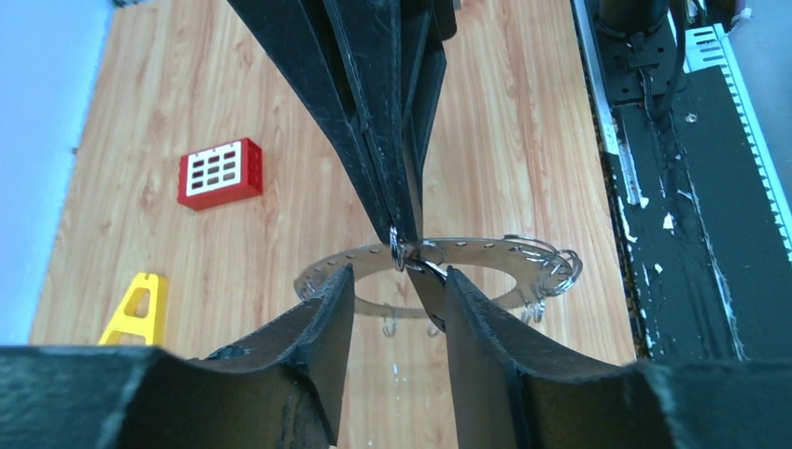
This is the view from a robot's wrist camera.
Query: Is the yellow block located at (147, 326) positioned left of the gripper?
Result: Yes.
Query: In the direction the gripper is pointing, would moving 20 cm take the fingertips beyond the yellow block located at (147, 326)?
Result: Yes.
Query: Does the straight-line distance between the gripper's fingertips and the red block located at (221, 170) exceed 50 cm?
Result: No.
Query: If someone slid the yellow block located at (147, 326) over to the red block located at (221, 170), would it travel up or down in the frame?
Result: Up.
